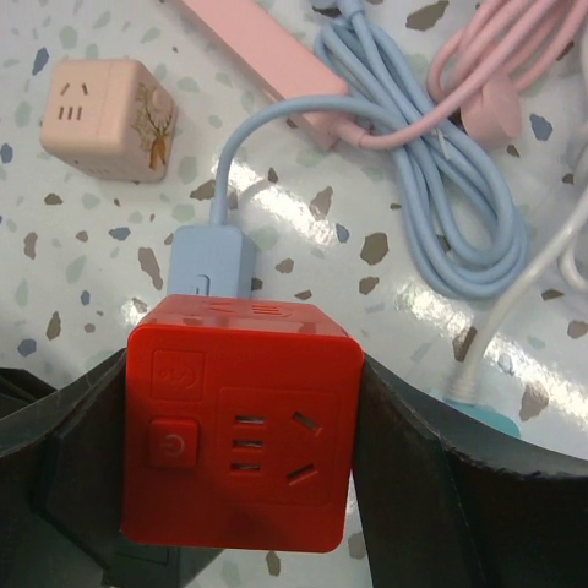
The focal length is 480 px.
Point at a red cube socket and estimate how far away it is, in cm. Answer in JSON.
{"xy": [238, 434], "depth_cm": 11.9}
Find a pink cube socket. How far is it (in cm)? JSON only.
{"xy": [105, 118], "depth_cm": 26.4}
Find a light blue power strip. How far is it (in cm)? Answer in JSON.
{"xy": [210, 263], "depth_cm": 26.9}
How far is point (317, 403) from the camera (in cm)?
11.9
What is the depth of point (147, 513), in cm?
12.1
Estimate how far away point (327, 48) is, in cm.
27.1
